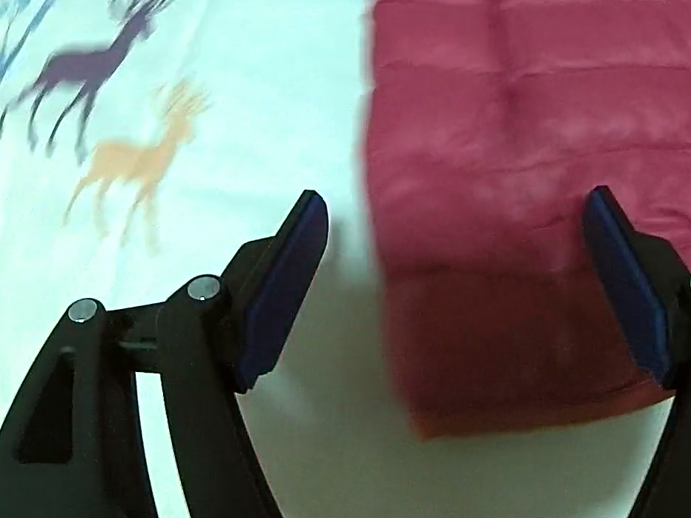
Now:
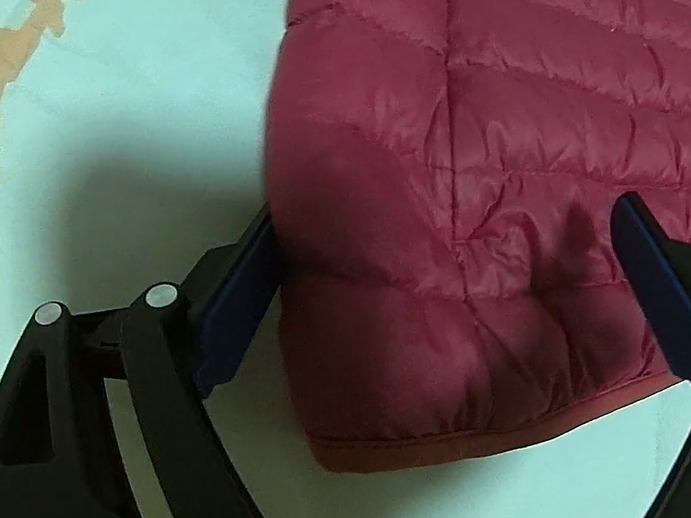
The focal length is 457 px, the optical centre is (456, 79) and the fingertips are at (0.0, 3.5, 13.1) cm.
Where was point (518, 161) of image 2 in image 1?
[580, 149]
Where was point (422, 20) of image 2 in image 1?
[473, 52]
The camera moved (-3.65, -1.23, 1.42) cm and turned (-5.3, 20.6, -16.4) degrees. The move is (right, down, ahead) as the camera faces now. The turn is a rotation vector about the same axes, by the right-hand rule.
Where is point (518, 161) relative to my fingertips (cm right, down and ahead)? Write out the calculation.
Match in image 1: (580, 149)
Lens distortion: small
Corrected for the turn = (580, 149) rotated by (5.3, -20.6, 16.4) degrees = (396, 113)
Disparity in x = 396 - 518 = -122 px
Pixels from centre = 396 - 456 = -60 px
Depth = (focal length * move right - pixels from centre * move ahead) / disparity = (457 * (-3.65) - (-60) * 1.42) / (-122) = (-1668.05 - (-85.2)) / (-122) = -1582.85 / (-122) = 13.0 cm
Right of the camera = (x - centre x) * depth / focal length = (518 - 456) * 13.0 / 457 = 1.8 cm
Down from the camera = (y - centre y) * depth / focal length = (161 - 79) * 13.0 / 457 = 2.3 cm
From the fingertips = (right, down, depth) - fingertips = (1.8, 2.3, 13.0) - (0.0, 3.5, 13.1) = (1.8, -1.2, -0.1) cm
Between the fingers? maybe
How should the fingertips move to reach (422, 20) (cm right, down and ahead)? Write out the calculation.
Match in image 1: (473, 52)
Lens distortion: small
Corrected for the turn = (473, 52) rotated by (5.3, -20.6, 16.4) degrees = (319, -11)
Disparity in x = 319 - 422 = -103 px
Pixels from centre = 319 - 456 = -137 px
Depth = (focal length * move right - pixels from centre * move ahead) / disparity = (457 * (-3.65) - (-137) * 1.42) / (-103) = (-1668.05 - (-194.54)) / (-103) = -1473.51 / (-103) = 14.3 cm
Right of the camera = (x - centre x) * depth / focal length = (422 - 456) * 14.3 / 457 = -1.1 cm
Down from the camera = (y - centre y) * depth / focal length = (20 - 79) * 14.3 / 457 = -1.8 cm
From the fingertips = (right, down, depth) - fingertips = (-1.1, -1.8, 14.3) - (0.0, 3.5, 13.1) = (-1.1, -5.3, 1.2) cm
Between the fingers? no
